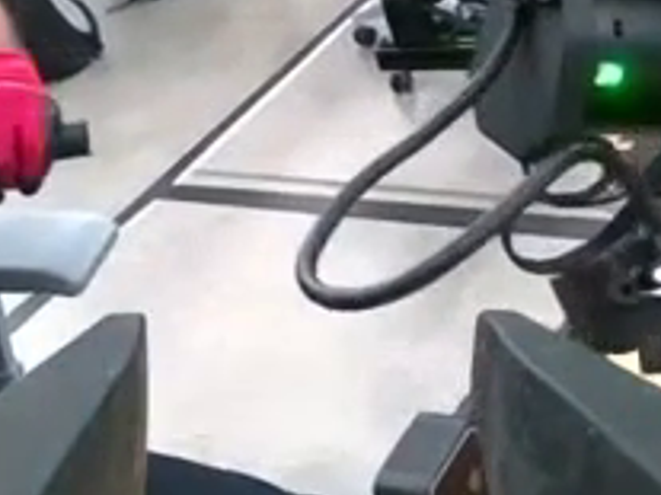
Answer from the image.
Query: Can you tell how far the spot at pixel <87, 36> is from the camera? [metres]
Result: 3.54
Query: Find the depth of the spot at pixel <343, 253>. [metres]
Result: 2.24
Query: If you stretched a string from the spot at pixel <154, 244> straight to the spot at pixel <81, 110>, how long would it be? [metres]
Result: 1.00
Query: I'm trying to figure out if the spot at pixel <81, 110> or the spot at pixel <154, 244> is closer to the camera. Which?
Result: spot at pixel <154, 244>
